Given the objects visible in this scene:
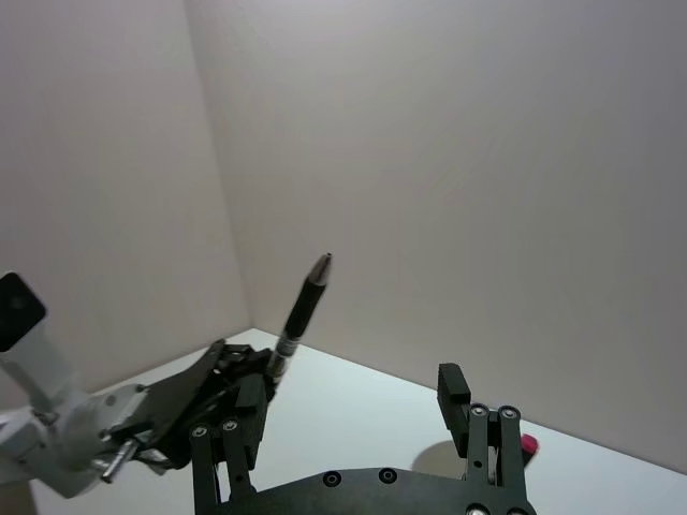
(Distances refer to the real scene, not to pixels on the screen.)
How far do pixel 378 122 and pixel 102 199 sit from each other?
1.841 ft

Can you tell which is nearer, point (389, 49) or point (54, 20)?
point (389, 49)

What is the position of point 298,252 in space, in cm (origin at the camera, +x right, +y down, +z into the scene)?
(-8.3, -1.0, 82.5)

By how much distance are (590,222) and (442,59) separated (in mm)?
253

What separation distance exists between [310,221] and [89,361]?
526 millimetres

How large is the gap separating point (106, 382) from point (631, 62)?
3.233 ft

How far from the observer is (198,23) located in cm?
85.3

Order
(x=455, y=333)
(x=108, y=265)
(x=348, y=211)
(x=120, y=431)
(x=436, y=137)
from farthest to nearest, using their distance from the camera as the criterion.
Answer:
(x=108, y=265), (x=348, y=211), (x=455, y=333), (x=436, y=137), (x=120, y=431)

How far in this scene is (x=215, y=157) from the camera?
3.108 ft

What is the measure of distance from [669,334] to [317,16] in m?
0.603

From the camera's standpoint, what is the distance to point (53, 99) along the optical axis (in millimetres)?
741

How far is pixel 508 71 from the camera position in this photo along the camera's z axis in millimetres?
453

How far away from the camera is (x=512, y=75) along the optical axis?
450 mm

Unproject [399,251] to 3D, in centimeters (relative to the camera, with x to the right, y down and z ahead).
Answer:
(8.8, -0.9, 63.7)

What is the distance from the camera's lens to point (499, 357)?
561 mm

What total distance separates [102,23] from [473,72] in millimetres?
699

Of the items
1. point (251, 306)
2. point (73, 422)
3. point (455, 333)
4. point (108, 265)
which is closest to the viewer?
point (73, 422)

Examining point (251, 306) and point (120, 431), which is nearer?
point (120, 431)

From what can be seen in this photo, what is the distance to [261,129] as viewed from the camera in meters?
0.802

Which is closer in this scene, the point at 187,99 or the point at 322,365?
the point at 322,365

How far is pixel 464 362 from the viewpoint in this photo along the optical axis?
60.7 cm

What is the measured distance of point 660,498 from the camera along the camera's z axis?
0.421 metres

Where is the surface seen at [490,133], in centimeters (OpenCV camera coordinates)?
(17.2, -14.4, 48.6)
